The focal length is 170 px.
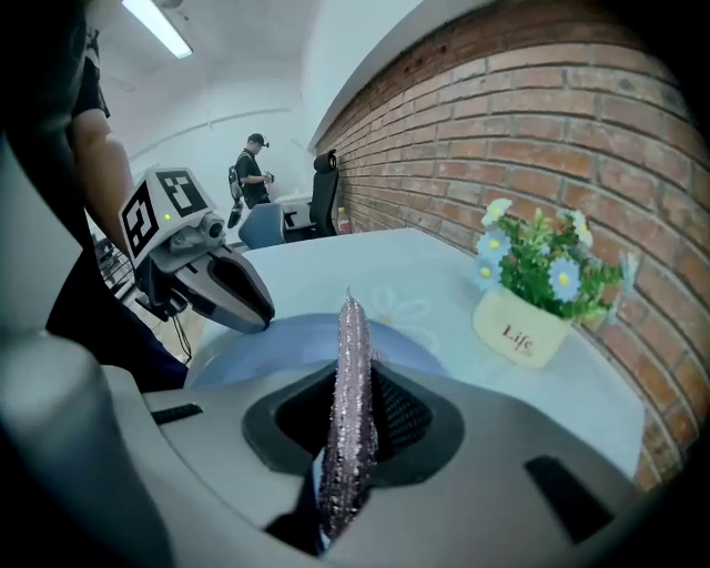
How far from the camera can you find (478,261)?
0.483 feet

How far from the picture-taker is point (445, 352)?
17.9 cm

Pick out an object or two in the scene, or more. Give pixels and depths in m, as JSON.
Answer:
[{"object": "silvery scrubber", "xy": [351, 434], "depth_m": 0.059}]

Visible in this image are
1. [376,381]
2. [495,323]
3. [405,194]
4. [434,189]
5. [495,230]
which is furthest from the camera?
[405,194]

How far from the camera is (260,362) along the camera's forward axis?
153mm

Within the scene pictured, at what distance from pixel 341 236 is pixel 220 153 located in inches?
115.07

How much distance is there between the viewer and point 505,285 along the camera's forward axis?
0.507ft

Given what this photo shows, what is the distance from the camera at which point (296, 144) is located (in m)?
2.091

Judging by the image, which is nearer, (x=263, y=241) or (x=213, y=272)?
(x=213, y=272)

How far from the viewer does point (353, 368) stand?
84mm

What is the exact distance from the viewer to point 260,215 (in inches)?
37.00

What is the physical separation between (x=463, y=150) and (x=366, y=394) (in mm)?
546

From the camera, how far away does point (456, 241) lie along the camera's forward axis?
0.443 m

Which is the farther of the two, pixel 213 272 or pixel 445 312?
pixel 445 312

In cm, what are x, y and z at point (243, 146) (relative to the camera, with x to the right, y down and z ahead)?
(-170.0, -198.8, 182.6)

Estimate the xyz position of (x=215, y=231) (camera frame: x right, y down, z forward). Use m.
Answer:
(-0.155, -0.054, 0.148)

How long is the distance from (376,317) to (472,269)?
0.272m

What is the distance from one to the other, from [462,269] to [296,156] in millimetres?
2883
